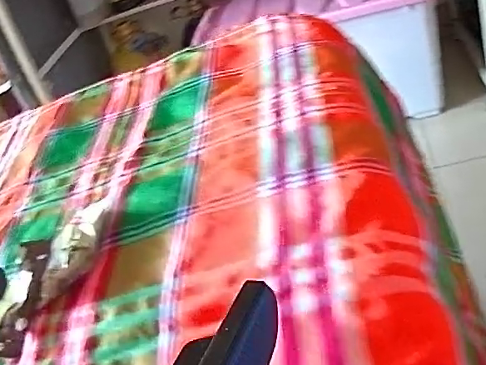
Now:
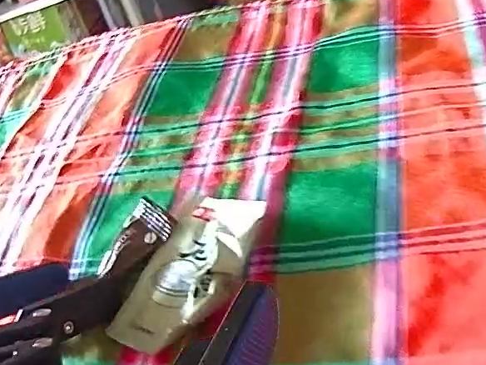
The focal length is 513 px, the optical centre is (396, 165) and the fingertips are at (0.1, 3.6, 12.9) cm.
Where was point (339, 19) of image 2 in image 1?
[177, 76]
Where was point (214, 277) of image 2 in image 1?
[78, 253]
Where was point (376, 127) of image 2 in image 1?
[190, 144]
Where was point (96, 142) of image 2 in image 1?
[10, 193]
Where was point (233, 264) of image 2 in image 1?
[88, 241]
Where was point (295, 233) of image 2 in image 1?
[130, 219]
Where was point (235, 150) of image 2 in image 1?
[100, 178]
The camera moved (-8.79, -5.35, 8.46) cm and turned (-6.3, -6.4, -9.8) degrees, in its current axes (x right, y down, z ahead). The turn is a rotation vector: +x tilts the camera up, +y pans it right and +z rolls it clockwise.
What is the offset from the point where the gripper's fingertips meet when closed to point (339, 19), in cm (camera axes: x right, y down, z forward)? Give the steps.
Same point in image 1: (177, 76)
Lens distortion: too large to triangulate
Depth ~ 34.2 cm
Right of the camera ~ -3.9 cm
Down from the camera ~ -10.0 cm
From the fingertips = (right, down, depth) - fingertips = (-3.9, -10.0, 34.2) - (0.1, 3.6, 12.9) = (-4.0, -13.6, 21.3) cm
If I closed now, would that point be between the fingertips? no
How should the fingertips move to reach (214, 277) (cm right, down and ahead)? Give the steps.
Same point in image 1: (78, 253)
Lens distortion: significant, but it mostly cancels in the depth
With the camera's turn undone = (78, 253) rotated by (6.3, 6.4, 9.8) degrees = (149, 146)
Disparity in y = 146 - 277 = -131 px
Pixels from centre = 146 - 165 = -19 px
Depth = (focal length * move down - pixels from centre * move ahead) / disparity = (513 * (-5.35) - (-19) * 8.46) / (-131) = (-2744.55 - (-160.74)) / (-131) = -2583.81 / (-131) = 19.7 cm
Right of the camera ~ -7.4 cm
Down from the camera ~ 4.6 cm
From the fingertips = (right, down, depth) - fingertips = (-7.4, 4.6, 19.7) - (0.1, 3.6, 12.9) = (-7.5, 1.0, 6.8) cm
If I closed now, would that point be between the fingertips? no
